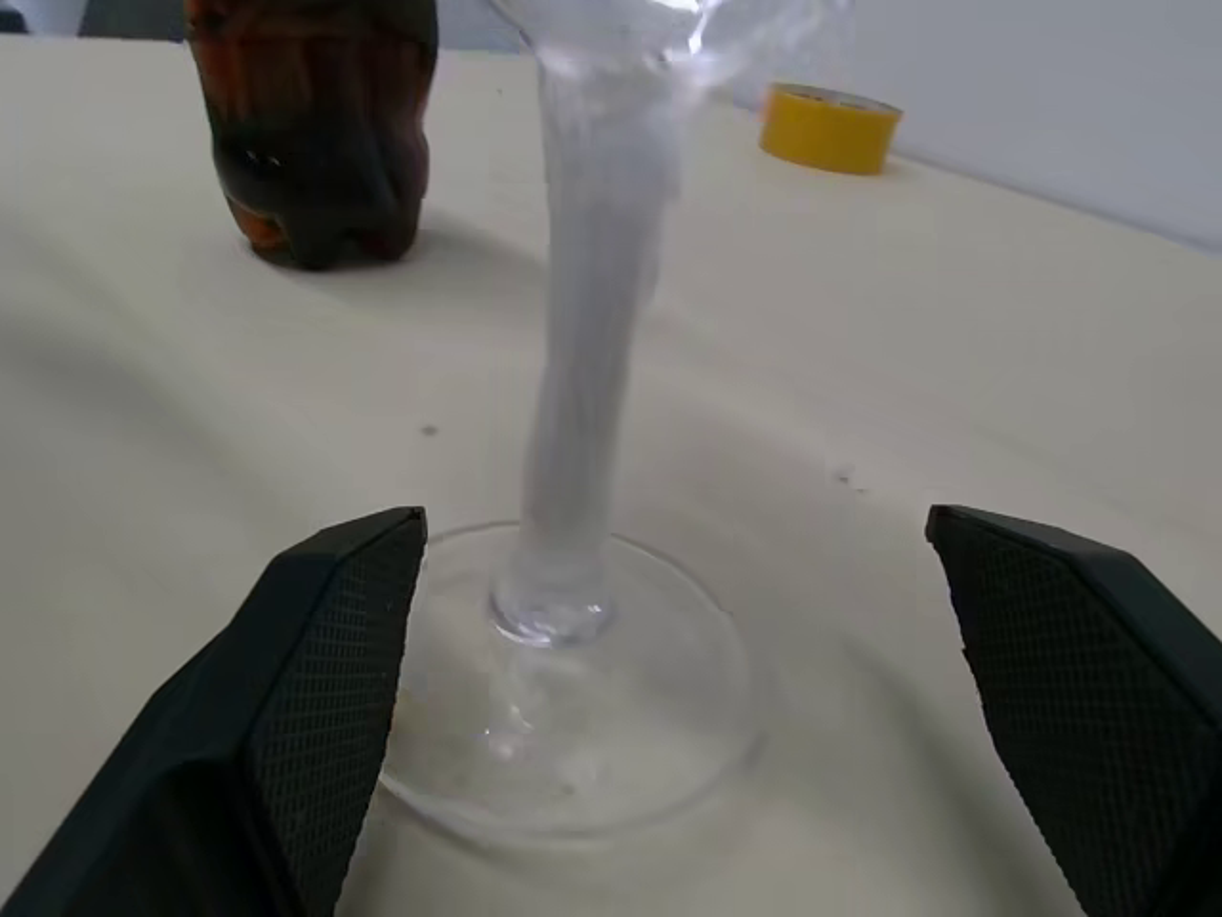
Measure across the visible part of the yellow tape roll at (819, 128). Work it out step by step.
True size ≈ 8.5 cm
Edge pixels: (762, 117), (891, 143)
Apparent size = √((891 - 762)² + (143 - 117)²) = 132 px
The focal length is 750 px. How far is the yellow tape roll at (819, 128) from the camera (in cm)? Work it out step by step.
Distance from the camera = focal length × true size / apparent size = 750 × 8.5 / 132 = 48.3 cm
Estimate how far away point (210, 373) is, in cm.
19.0
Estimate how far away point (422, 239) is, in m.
0.28
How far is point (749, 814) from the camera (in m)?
0.11
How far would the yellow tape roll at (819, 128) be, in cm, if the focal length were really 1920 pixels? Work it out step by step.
Distance from the camera = focal length × true size / apparent size = 1920 × 8.5 / 132 = 123.6 cm
